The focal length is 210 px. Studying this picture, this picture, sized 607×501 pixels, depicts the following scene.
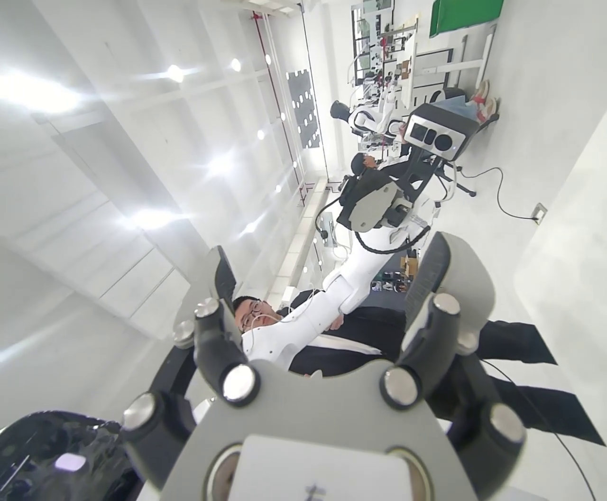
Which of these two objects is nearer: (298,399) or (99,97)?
(298,399)

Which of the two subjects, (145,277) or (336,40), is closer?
(145,277)

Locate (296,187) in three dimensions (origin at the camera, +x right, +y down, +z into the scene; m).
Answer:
(-0.853, -1.607, 7.222)

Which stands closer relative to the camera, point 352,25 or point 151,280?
point 151,280

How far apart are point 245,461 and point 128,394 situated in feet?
19.579

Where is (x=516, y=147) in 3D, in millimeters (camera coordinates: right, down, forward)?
(1348, -604, 1468)

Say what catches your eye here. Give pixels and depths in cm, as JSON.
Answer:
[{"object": "green panel", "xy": [467, 15], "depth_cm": 166.3}]

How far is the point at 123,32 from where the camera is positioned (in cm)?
332.8

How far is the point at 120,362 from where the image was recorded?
12.393 ft

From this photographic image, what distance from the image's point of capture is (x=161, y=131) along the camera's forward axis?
12.575ft

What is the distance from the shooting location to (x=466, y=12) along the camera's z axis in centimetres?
165.3

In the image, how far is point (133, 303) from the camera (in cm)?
396.5

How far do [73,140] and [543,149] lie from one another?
17.505ft

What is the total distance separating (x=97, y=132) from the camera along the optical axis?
3284 mm

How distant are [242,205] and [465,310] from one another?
575.7 centimetres

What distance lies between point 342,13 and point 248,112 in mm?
3342

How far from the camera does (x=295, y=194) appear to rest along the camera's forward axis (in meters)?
7.040

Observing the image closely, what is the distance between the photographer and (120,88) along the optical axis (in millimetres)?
3363
